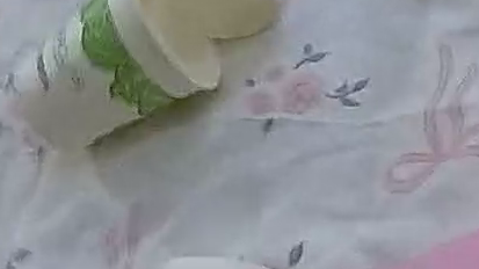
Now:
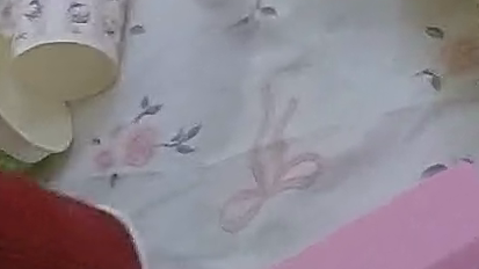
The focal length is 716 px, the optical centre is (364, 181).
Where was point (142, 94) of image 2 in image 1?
[304, 40]
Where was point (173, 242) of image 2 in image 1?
[331, 198]
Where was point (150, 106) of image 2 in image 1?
[313, 53]
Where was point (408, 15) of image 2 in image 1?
out of view
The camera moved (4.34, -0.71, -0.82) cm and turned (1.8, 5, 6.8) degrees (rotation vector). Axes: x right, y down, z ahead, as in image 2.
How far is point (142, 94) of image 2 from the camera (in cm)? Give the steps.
In image 1: (304, 40)
Lens distortion: too large to triangulate
Depth ≈ 32.8 cm
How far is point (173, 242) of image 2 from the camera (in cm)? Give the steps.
In image 1: (331, 198)
Lens distortion: too large to triangulate
Depth ≈ 29.1 cm
